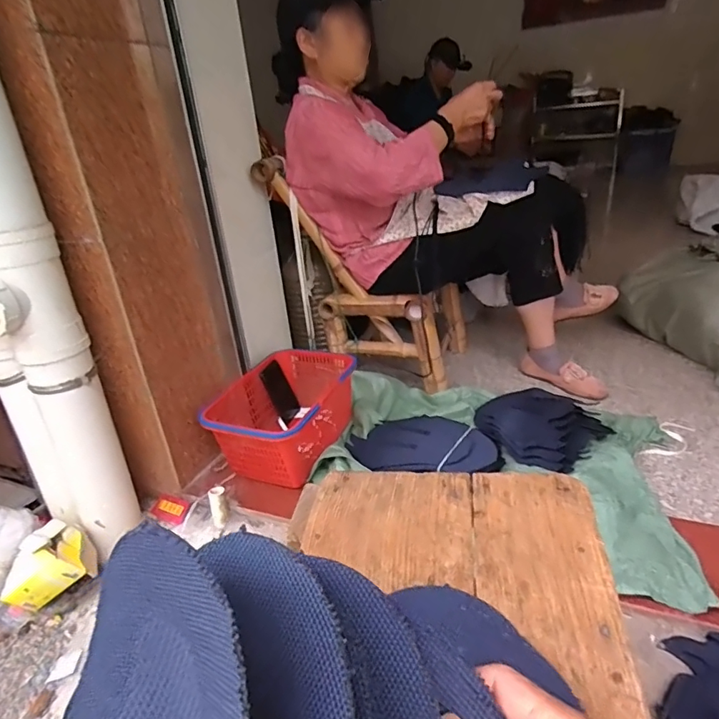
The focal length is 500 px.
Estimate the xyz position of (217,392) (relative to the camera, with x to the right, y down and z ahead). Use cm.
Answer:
(-31.8, 7.4, 112.5)

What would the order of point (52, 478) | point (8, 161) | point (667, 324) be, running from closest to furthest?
point (8, 161) → point (52, 478) → point (667, 324)

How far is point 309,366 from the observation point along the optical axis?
130.4cm

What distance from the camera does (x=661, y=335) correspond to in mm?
1446

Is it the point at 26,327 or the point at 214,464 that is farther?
the point at 214,464

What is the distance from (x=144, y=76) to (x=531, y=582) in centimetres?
101.0

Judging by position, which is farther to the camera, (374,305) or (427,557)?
(374,305)

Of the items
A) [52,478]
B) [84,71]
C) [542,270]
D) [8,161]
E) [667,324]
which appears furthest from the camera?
[667,324]

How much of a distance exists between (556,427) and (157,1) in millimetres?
1080

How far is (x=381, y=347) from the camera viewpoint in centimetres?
128.9

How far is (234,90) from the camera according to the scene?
1103 mm

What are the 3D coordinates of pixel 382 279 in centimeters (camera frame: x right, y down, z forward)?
(5.5, -19.0, 119.6)

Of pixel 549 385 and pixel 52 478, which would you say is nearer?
pixel 52 478

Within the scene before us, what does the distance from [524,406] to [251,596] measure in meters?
1.020

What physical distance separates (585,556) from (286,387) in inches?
39.67

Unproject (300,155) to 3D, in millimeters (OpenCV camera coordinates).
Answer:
(-132, -458, 1127)

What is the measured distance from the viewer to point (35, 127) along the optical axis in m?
0.766

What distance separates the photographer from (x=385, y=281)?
46.98 inches

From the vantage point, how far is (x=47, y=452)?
103.4cm

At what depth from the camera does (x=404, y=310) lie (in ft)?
3.987

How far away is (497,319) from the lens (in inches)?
76.59

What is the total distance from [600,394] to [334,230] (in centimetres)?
76.9

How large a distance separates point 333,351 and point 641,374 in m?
0.825
